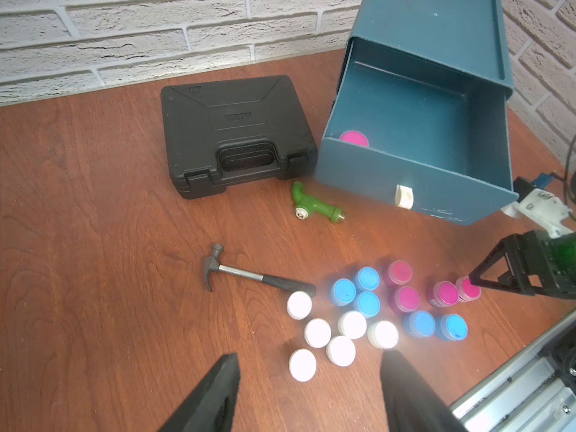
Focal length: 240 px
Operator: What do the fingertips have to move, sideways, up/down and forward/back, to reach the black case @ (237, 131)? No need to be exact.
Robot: 5 in left / 1 in up / 14 in forward
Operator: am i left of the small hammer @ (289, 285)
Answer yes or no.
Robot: No
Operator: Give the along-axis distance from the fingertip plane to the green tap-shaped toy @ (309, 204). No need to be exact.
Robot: ~12 in
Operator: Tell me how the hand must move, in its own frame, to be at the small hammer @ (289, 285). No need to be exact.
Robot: 1 in left / 6 in down / 9 in forward
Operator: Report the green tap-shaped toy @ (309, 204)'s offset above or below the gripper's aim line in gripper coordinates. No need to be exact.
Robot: 3 in down
